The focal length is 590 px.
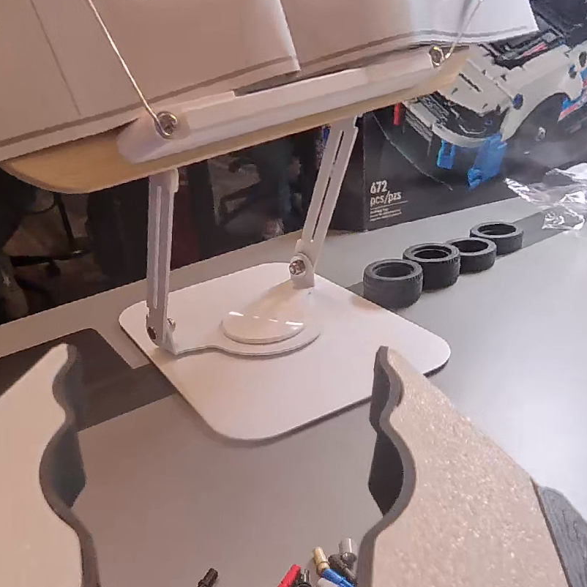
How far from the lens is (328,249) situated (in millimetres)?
582

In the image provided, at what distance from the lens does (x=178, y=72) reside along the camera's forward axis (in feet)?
0.944

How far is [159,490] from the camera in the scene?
0.941 ft

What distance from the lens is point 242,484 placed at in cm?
28.8

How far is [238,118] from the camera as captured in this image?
29.7cm

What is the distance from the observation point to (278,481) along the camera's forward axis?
0.288 meters
